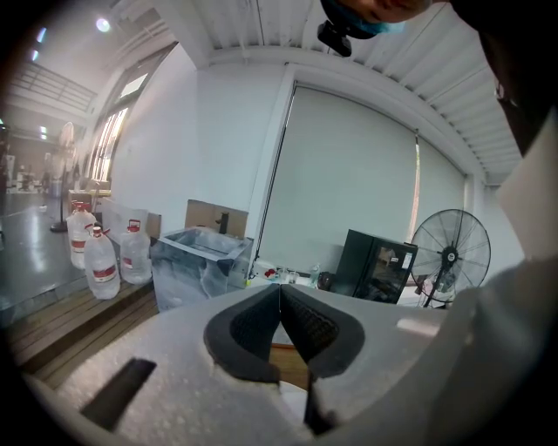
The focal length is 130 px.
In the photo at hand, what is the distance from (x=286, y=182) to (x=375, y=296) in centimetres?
121.5

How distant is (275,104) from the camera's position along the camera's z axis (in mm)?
1011

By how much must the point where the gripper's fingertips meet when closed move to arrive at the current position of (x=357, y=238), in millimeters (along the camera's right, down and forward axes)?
(567, 84, 772)

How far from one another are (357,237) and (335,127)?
3.930 ft

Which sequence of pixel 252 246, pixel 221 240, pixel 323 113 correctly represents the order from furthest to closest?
1. pixel 323 113
2. pixel 252 246
3. pixel 221 240

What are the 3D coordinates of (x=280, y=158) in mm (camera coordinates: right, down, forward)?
(5, -620, 1269)

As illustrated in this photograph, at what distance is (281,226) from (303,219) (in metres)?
0.24

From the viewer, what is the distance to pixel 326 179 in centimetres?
126.5

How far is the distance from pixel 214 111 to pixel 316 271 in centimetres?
190.7

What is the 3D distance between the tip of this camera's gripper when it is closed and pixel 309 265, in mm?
1349

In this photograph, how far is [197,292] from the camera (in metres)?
0.58

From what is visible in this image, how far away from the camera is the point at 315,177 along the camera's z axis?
1268 mm

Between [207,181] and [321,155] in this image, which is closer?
[207,181]

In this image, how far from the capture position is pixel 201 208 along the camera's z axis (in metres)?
1.09

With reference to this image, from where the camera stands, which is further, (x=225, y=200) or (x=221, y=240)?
(x=225, y=200)

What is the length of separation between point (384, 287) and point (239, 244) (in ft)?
3.52

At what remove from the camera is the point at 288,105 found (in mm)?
1177

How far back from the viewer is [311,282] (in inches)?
48.86

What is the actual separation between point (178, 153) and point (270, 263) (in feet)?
4.87

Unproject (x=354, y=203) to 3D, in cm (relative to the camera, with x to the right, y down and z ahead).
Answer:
(78.5, -17.2, 127.3)

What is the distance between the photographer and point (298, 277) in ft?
4.54

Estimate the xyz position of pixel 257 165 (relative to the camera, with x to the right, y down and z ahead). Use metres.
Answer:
(-0.191, -0.472, 1.077)

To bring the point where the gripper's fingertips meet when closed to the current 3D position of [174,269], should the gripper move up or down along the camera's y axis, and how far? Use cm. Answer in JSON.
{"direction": "down", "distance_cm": 21.8}

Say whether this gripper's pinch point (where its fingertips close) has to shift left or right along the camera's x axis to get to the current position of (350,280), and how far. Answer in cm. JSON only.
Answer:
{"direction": "right", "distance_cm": 50.1}

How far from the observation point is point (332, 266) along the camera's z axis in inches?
52.40

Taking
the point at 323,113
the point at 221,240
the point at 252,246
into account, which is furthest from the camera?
the point at 323,113

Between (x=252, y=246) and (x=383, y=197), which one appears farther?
(x=383, y=197)
